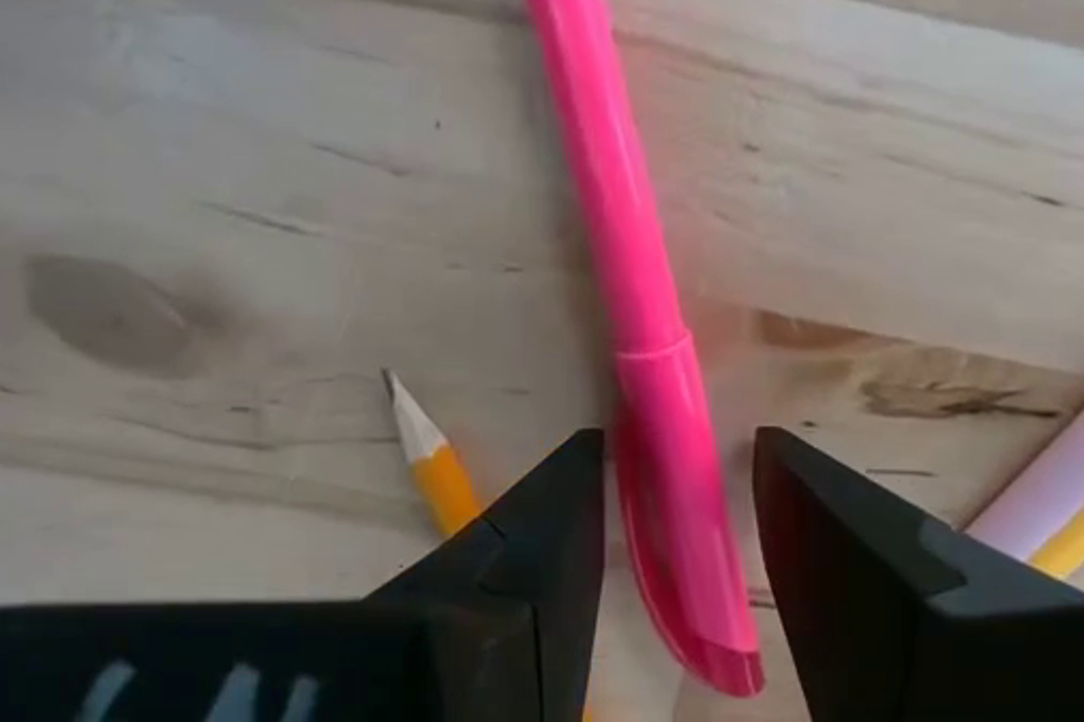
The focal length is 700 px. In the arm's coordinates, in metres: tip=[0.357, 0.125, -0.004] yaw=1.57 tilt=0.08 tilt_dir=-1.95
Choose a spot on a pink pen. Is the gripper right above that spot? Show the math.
Pink pen: pixel (682, 547)
Spot straight below the gripper: (686, 454)
Offset right in the image ~ 0.000 m
Offset up in the image ~ -0.014 m
Image right, in the arm's axes = (cos(yaw), sin(yaw)) = (cos(1.57), sin(1.57)) = (0.001, 1.000)
Image up, in the arm's axes = (-sin(yaw), cos(yaw)) = (-1.000, 0.001)
Move = offset right * image right + offset up * image up = 0.000 * (0.001, 1.000) + (-0.014) * (-1.000, 0.001) = (0.014, 0.000) m
Target = tip + move = (0.357, 0.125) + (0.014, 0.000) = (0.371, 0.125) m
Distance to move = sqrt(0.014**2 + 0.000**2) = 0.014 m
Lined up (within 0.02 m)? 0.014 < 0.02, so yes
